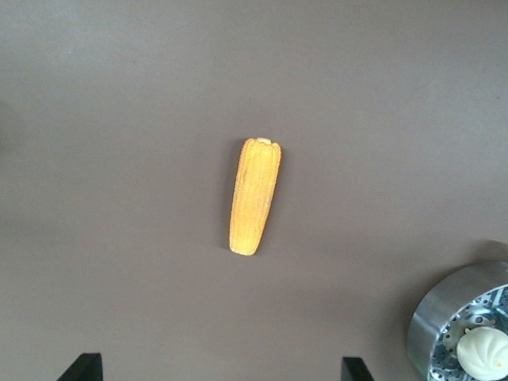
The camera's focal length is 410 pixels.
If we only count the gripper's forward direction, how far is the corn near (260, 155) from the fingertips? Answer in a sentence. Only counting the approach direction, the corn is forward of the fingertip plane by 14.0 in.
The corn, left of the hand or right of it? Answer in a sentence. To bring the tool in line with the corn, nudge it right.
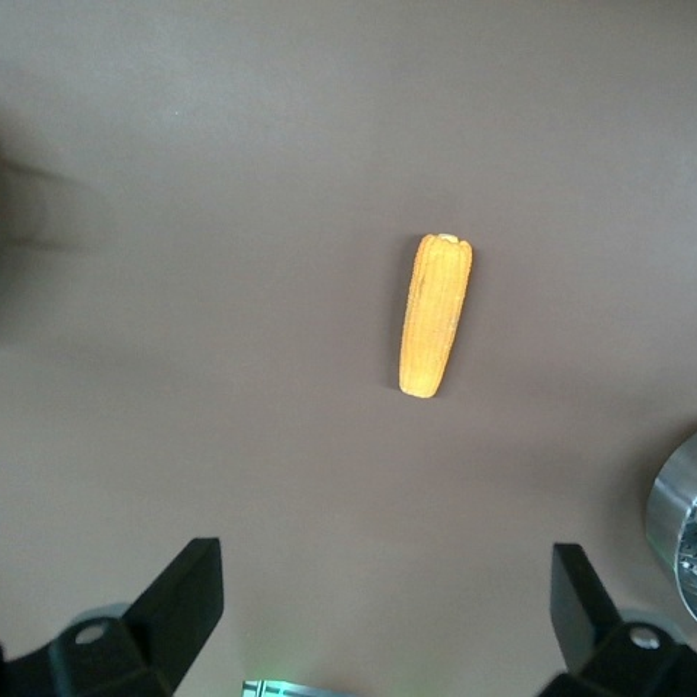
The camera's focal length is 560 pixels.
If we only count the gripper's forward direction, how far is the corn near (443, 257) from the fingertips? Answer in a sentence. Only counting the approach direction, the corn is forward of the fingertip plane by 13.8 in.
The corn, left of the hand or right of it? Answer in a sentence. To bring the tool in line with the corn, nudge it right.
